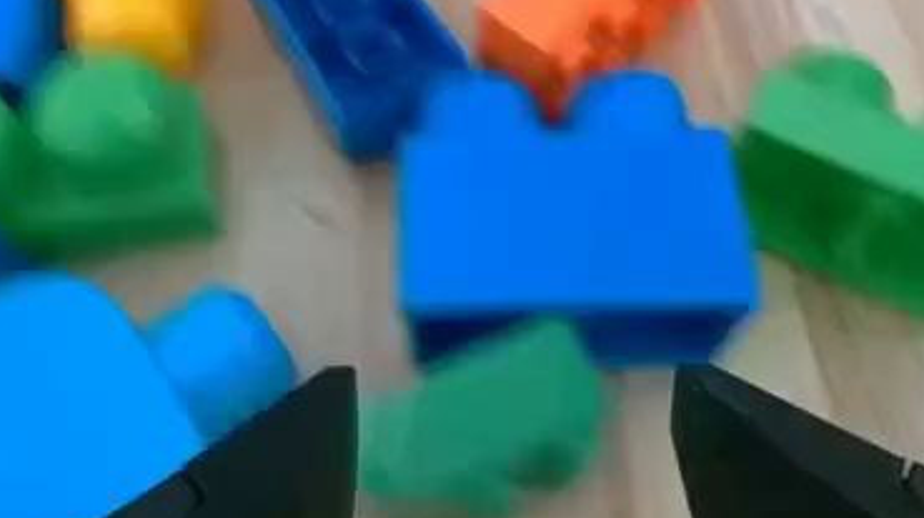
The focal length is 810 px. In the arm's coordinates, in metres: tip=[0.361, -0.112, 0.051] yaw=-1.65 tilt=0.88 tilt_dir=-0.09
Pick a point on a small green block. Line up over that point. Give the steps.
Small green block: pixel (479, 434)
Going straight down, the gripper lands at: (491, 462)
Error right in the image ≈ -0.001 m
Error up in the image ≈ 0.005 m
Image right, in the arm's axes = (cos(yaw), sin(yaw)) = (cos(-1.65), sin(-1.65)) = (-0.079, -0.997)
Image up, in the arm's axes = (-sin(yaw), cos(yaw)) = (0.997, -0.079)
Move = error right · image right + error up · image up = -0.001 · (-0.079, -0.997) + 0.005 · (0.997, -0.079) = (0.005, 0.001) m
Goal = tip + move = (0.361, -0.112) + (0.005, 0.001) = (0.366, -0.111) m
Distance to move = √(0.005² + 0.001²) = 0.005 m
Already lined up (within 0.02 m)? 0.005 < 0.02, so yes
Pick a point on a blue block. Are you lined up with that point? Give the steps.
Blue block: pixel (574, 221)
Going straight down, the gripper lands at: (491, 462)
Error right in the image ≈ 0.017 m
Error up in the image ≈ 0.046 m
Image right, in the arm's axes = (cos(yaw), sin(yaw)) = (cos(-1.65), sin(-1.65)) = (-0.079, -0.997)
Image up, in the arm's axes = (-sin(yaw), cos(yaw)) = (0.997, -0.079)
Move = error right · image right + error up · image up = 0.017 · (-0.079, -0.997) + 0.046 · (0.997, -0.079) = (0.045, -0.021) m
Goal = tip + move = (0.361, -0.112) + (0.045, -0.021) = (0.406, -0.133) m
Distance to move = √(0.045² + (-0.021)²) = 0.050 m
Lined up (within 0.02 m)? 0.050 ≥ 0.02, so no
